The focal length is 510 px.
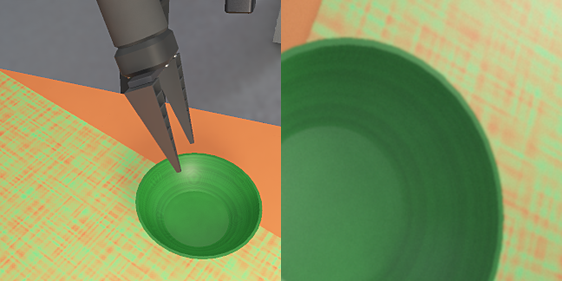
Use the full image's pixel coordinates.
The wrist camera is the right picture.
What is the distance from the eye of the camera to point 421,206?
0.241 metres

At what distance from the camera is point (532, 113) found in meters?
0.299

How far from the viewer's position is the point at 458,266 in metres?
0.230

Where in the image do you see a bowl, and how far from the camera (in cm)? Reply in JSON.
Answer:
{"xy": [345, 206], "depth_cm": 22.5}

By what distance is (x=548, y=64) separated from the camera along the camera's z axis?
0.311 meters

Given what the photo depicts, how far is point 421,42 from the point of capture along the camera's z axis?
0.861ft

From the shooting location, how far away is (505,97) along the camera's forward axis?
289 millimetres

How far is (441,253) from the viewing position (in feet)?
0.770

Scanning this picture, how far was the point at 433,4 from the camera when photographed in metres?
0.269
